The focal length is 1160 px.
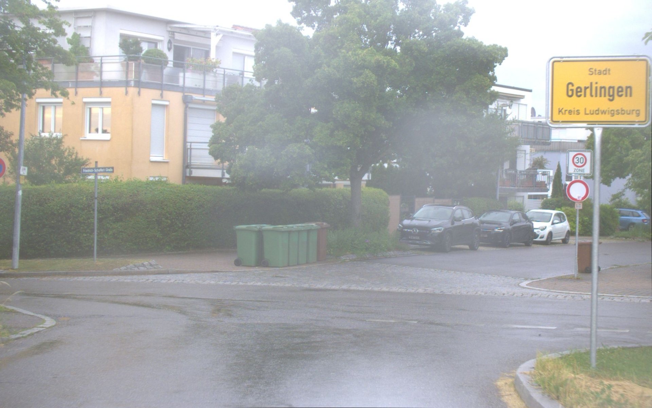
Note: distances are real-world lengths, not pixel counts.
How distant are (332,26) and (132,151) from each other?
893cm

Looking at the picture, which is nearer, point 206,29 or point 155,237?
point 155,237

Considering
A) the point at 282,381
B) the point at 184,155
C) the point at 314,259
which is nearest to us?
the point at 282,381

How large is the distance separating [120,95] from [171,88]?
1878mm

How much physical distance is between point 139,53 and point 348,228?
9642 millimetres

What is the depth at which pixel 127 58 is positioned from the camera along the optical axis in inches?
1744

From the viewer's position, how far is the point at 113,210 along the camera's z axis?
3431 cm

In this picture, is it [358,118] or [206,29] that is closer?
[358,118]

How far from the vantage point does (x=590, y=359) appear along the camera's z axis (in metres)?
11.2

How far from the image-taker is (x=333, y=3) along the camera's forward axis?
36.4 meters

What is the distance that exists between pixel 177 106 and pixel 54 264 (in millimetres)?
13094

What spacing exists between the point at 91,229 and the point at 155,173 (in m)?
7.08

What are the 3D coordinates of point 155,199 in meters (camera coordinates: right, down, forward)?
(-5.01, -0.03, 34.50)

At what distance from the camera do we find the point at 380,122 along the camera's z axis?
3206cm

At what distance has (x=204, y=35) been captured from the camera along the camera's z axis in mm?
47354

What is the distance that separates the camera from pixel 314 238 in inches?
1233

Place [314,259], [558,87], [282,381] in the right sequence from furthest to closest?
[314,259] > [558,87] > [282,381]

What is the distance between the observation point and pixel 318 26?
37278 millimetres

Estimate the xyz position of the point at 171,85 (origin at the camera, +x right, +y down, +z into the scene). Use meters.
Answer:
(-5.50, -4.10, 41.99)

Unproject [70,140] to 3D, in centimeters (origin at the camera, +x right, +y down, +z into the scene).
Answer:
(-933, -218, 4282)

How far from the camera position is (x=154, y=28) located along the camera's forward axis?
149ft

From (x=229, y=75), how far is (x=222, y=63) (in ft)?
14.4
